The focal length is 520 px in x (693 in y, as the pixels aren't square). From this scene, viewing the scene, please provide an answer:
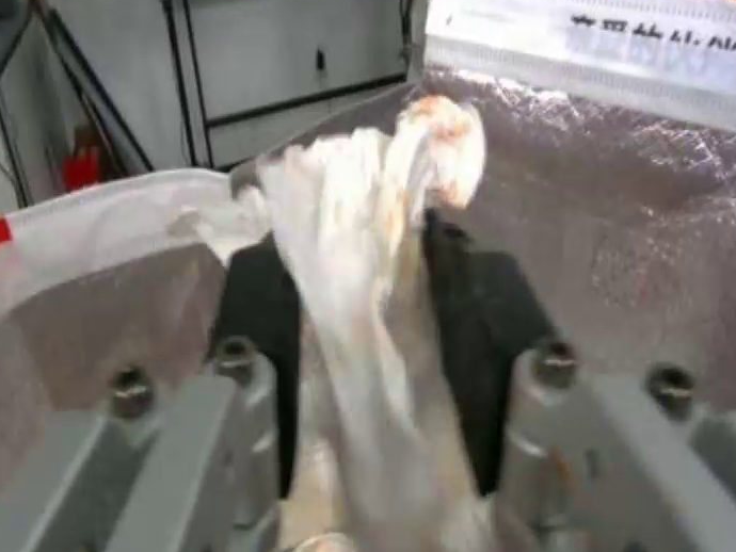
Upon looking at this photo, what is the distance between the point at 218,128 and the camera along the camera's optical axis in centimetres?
278.4

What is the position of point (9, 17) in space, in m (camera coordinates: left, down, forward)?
(1.336, -0.722, 1.777)

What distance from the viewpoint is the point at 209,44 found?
2.650 meters

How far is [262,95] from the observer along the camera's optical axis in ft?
9.409

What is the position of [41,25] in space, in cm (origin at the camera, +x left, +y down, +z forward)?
(143.1, -82.4, 210.5)

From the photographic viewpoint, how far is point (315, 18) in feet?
9.250

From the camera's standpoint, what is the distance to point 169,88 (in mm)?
2604

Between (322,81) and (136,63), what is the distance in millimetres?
1023

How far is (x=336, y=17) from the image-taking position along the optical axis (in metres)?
2.862

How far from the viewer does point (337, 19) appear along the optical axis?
2867 mm

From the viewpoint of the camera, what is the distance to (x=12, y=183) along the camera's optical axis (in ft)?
4.870

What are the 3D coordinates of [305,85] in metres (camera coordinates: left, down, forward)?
(0.366, -0.823, 2.943)

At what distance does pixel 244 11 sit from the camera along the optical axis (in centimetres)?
265.9
